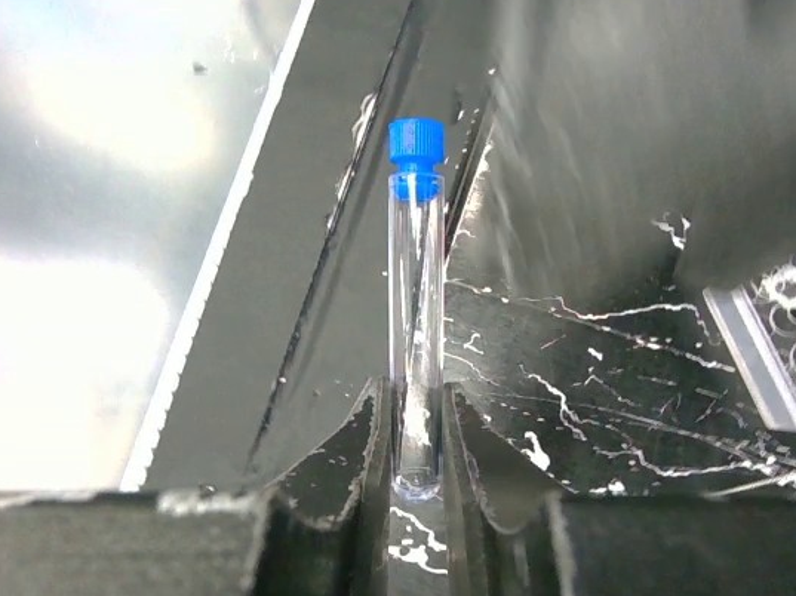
I'm curious how wide the test tube at x=417, y=138 is. Give it in cm. Answer in JSON. -> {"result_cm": 1.2}
wondering how long the test tube at x=417, y=138 is
Give it in cm. Answer in JSON. -> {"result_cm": 8.5}
How far from the camera would you say the test tube at x=417, y=138 is (cm)? Answer in JSON. -> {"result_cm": 12.8}
